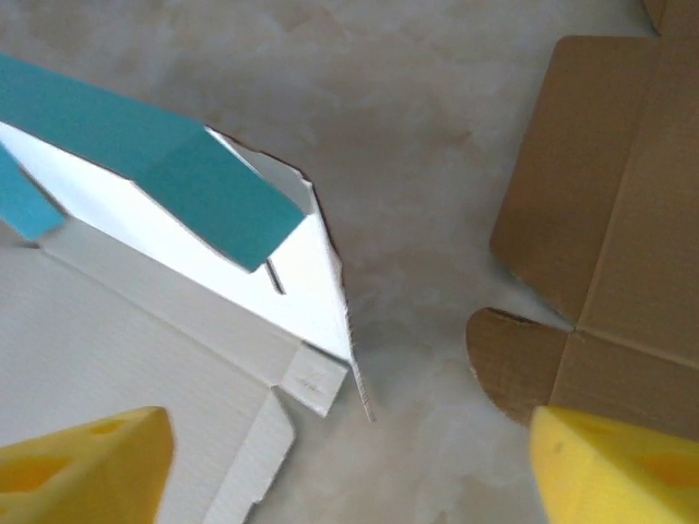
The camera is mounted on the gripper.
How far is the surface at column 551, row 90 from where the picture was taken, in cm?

20.4 cm

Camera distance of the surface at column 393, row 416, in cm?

19.6 cm

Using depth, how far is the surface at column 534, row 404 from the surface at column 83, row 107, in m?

0.194 m

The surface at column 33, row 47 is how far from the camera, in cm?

34.8 cm

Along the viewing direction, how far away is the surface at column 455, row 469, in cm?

18.3 cm

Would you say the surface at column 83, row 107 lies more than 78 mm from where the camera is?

Yes

